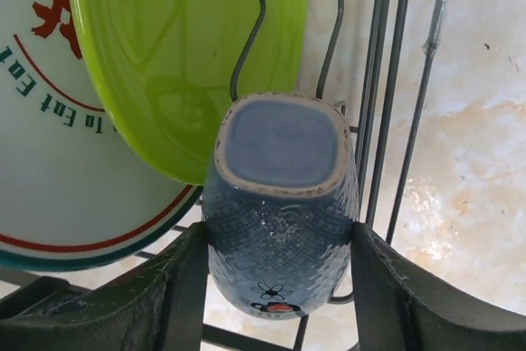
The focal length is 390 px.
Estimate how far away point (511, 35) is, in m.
0.202
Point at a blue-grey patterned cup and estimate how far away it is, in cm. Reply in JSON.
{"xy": [281, 210], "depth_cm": 12.0}
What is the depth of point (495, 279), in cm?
24.0
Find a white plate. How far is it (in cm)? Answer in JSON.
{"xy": [35, 195], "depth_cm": 12.3}
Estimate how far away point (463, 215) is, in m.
0.235
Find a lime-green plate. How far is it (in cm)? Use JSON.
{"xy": [134, 24], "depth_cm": 12.8}
